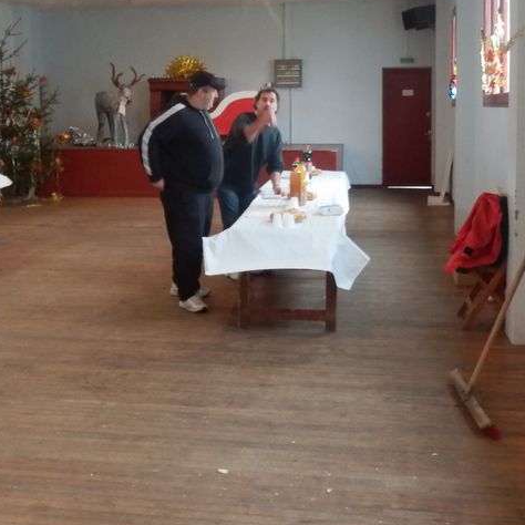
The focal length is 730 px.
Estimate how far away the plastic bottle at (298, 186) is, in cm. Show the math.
Edge pixels: (298, 160), (298, 207)
Real size ~ 32.2 cm
Size in pixels = 207 - 160 = 47 px
Distance from the camera = focal length * real size / size in pixels = 730 * 32.2 / 47 = 500.1 cm
